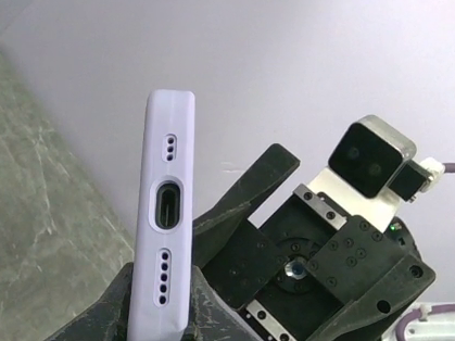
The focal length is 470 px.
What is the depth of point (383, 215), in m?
0.307
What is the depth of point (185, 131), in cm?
11.6
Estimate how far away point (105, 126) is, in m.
0.841
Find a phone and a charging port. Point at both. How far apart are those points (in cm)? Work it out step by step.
Phone: pixel (159, 300), depth ≈ 9.9 cm
Charging port: pixel (168, 191), depth ≈ 11.1 cm
Offset in the image plane ≈ 2.3 cm
Depth offset = 11.1 - 9.9 = 1.2 cm
Straight-line distance = √(offset in the image plane² + depth offset²) = √(2.3² + 1.2²) = 2.6 cm
